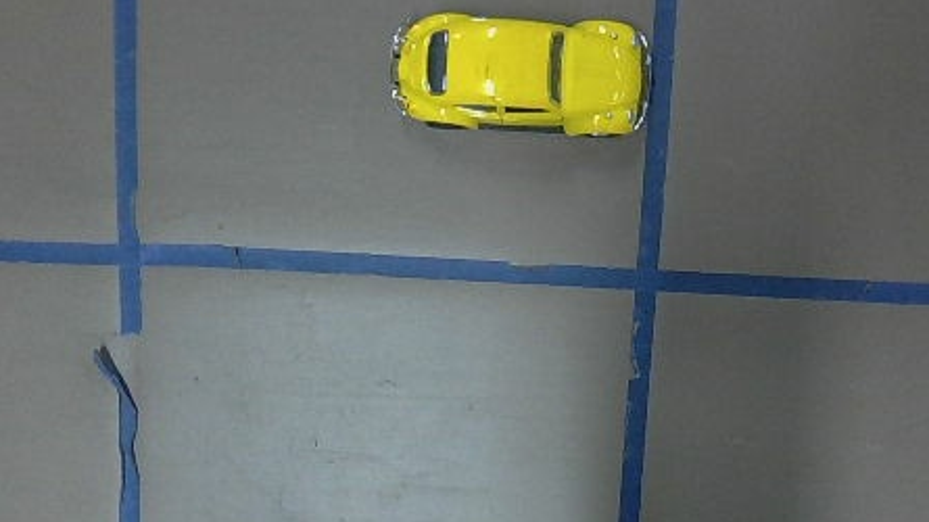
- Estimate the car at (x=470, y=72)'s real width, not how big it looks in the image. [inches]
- 1.8 in
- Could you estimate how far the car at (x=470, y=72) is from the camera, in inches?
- 16.0 in
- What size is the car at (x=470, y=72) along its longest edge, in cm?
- 11.3 cm
